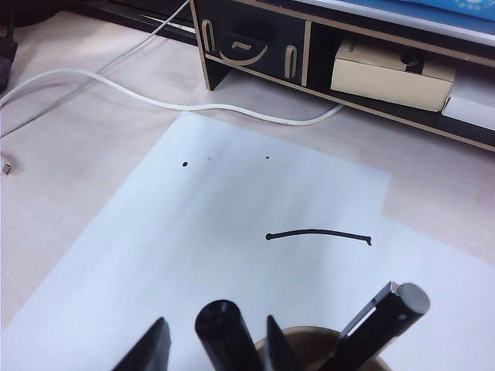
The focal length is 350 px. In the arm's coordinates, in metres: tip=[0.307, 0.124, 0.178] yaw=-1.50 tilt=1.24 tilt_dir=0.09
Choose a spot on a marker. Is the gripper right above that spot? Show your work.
Marker: at (225, 336)
Spot straight below the gripper: (225, 339)
Offset right in the image ≈ 0.000 m
Offset up in the image ≈ 0.001 m
Image right, in the arm's axes = (cos(yaw), sin(yaw)) = (cos(-1.50), sin(-1.50)) = (0.071, -0.997)
Image up, in the arm's axes = (-sin(yaw), cos(yaw)) = (0.997, 0.071)
Move = offset right × image right + offset up × image up = 0.000 × (0.071, -0.997) + 0.001 × (0.997, 0.071) = (0.001, 0.000) m
Goal = tip + move = (0.307, 0.124) + (0.001, 0.000) = (0.308, 0.124) m
Length of the move = √(0.001² + 0.000²) = 0.001 m
Lined up (within 0.02 m)? 0.001 < 0.02, so yes
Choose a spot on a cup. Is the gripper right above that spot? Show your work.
Cup: at (309, 340)
Spot straight below the gripper: (225, 339)
Offset right in the image ≈ 0.030 m
Offset up in the image ≈ 0.013 m
Image right, in the arm's axes = (cos(yaw), sin(yaw)) = (cos(-1.50), sin(-1.50)) = (0.071, -0.997)
Image up, in the arm's axes = (-sin(yaw), cos(yaw)) = (0.997, 0.071)
Move = offset right × image right + offset up × image up = 0.030 × (0.071, -0.997) + 0.013 × (0.997, 0.071) = (0.015, -0.029) m
Goal = tip + move = (0.307, 0.124) + (0.015, -0.029) = (0.322, 0.095) m
Length of the move = √(0.015² + (-0.029)²) = 0.033 m
Lined up (within 0.02 m)? 0.033 ≥ 0.02, so no
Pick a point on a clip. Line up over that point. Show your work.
Clip: at (379, 299)
Spot straight below the gripper: (225, 339)
Offset right in the image ≈ 0.050 m
Offset up in the image ≈ 0.014 m
Image right, in the arm's axes = (cos(yaw), sin(yaw)) = (cos(-1.50), sin(-1.50)) = (0.071, -0.997)
Image up, in the arm's axes = (-sin(yaw), cos(yaw)) = (0.997, 0.071)
Move = offset right × image right + offset up × image up = 0.050 × (0.071, -0.997) + 0.014 × (0.997, 0.071) = (0.018, -0.049) m
Goal = tip + move = (0.307, 0.124) + (0.018, -0.049) = (0.325, 0.075) m
Length of the move = √(0.018² + (-0.049)²) = 0.052 m
Lined up already (within 0.02 m)? 0.052 ≥ 0.02, so no
